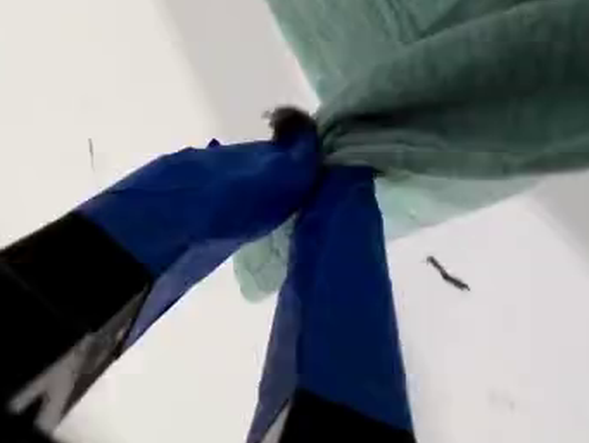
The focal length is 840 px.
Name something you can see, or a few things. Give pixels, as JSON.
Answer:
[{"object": "tshirt", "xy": [534, 2]}]

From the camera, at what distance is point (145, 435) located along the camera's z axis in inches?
11.75

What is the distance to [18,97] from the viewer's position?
0.23 meters

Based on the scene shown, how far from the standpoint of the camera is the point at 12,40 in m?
0.22

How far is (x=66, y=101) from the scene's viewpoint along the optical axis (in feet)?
0.74
